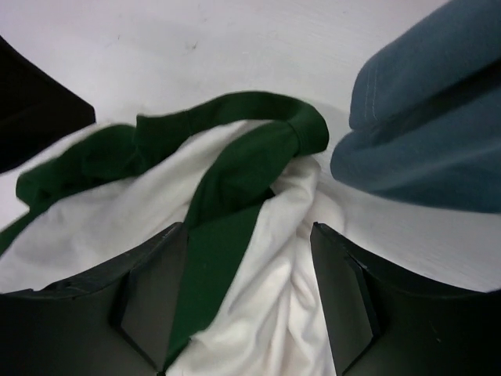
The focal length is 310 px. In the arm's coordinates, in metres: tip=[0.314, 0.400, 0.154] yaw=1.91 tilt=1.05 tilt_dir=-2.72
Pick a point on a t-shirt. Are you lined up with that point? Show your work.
T-shirt: at (236, 173)
Where the gripper would land if it went straight down: (265, 235)
Offset right in the image ≈ -0.021 m
Offset up in the image ≈ 0.046 m
Image right, in the arm's axes = (cos(yaw), sin(yaw)) = (cos(1.91), sin(1.91)) = (-0.333, 0.943)
Image up, in the arm's axes = (-sin(yaw), cos(yaw)) = (-0.943, -0.333)
Move = offset right × image right + offset up × image up = -0.021 × (-0.333, 0.943) + 0.046 × (-0.943, -0.333) = (-0.036, -0.035) m
Target = tip + move = (0.314, 0.400) + (-0.036, -0.035) = (0.278, 0.365) m
Distance to move = √((-0.036)² + (-0.035)²) = 0.050 m
Lined up (within 0.02 m)? 0.050 ≥ 0.02, so no
